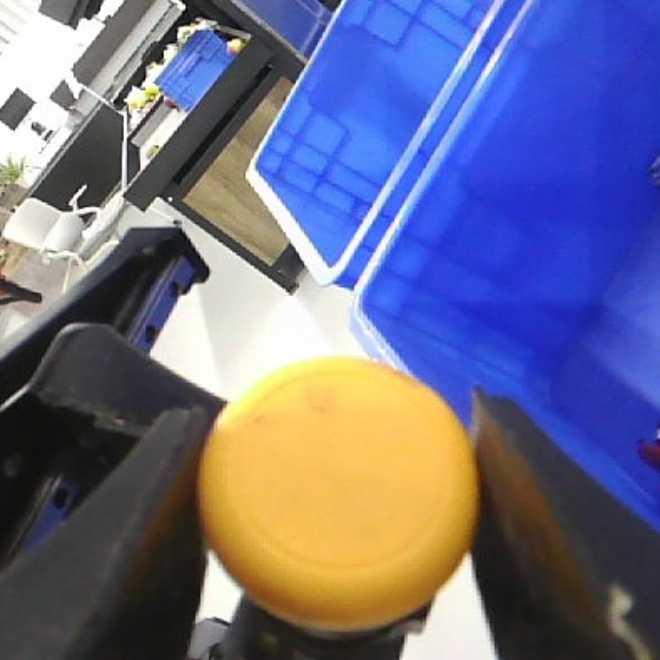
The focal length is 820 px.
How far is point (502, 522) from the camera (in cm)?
8.2
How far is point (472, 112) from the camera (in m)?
0.515
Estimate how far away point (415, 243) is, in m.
0.527
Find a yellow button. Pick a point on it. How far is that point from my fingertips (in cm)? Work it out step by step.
Where the fingertips would meet: at (338, 464), depth ≈ 11.7 cm
Yellow button: at (340, 488), depth ≈ 9.2 cm
Forward = object depth − fingertip depth = 9.2 − 11.7 = -2.5 cm
Right of the fingertips ≈ 0.0 cm
Down from the fingertips ≈ -0.4 cm
Distance = √(forward² + right² + down²) = √((-2.5)² + 0.0² + (-0.4)²) = 2.5 cm
